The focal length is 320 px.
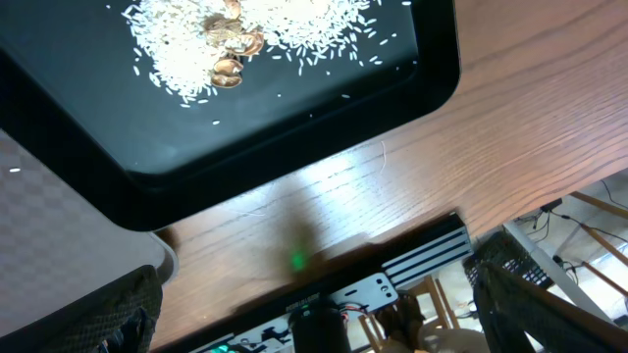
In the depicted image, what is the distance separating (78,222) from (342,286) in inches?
10.58

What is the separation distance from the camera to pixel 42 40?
0.636 feet

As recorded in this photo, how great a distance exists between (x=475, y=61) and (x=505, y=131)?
9.0 centimetres

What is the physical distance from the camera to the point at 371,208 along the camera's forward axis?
0.334 metres

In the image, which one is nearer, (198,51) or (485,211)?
(198,51)

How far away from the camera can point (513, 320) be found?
7.3cm

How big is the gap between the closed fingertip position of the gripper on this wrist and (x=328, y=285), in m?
0.295

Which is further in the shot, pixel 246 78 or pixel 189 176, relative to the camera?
pixel 189 176

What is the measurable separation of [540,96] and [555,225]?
72.53 inches

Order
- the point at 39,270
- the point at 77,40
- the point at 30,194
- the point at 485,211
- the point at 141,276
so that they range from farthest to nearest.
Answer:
the point at 485,211 → the point at 39,270 → the point at 30,194 → the point at 77,40 → the point at 141,276

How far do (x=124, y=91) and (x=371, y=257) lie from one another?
300 mm

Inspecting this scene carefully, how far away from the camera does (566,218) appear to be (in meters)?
1.687

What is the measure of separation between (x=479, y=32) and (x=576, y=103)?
14.3 centimetres

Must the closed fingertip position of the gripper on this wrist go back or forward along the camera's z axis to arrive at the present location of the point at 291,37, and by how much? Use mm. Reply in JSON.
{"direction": "forward", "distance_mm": 122}

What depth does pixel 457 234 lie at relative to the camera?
358 mm

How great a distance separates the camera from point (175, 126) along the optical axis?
241mm

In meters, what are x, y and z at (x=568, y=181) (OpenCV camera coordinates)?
(0.300, 0.008, 0.367)

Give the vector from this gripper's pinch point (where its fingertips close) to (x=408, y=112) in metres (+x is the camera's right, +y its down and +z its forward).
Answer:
(0.072, -0.081, 0.138)

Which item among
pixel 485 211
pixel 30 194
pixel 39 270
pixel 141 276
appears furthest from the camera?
pixel 485 211

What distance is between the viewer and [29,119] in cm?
19.9

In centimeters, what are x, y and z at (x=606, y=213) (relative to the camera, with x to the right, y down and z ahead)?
(160.4, 20.7, 171.0)

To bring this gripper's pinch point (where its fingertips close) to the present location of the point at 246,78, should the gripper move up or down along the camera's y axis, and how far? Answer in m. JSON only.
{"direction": "up", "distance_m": 0.104}

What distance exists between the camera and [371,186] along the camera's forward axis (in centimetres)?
31.6

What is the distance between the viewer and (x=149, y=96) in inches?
8.84

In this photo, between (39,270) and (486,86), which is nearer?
(486,86)

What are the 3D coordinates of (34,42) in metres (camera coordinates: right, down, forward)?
(-0.170, -0.081, 0.194)

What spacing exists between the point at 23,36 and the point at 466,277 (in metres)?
2.017
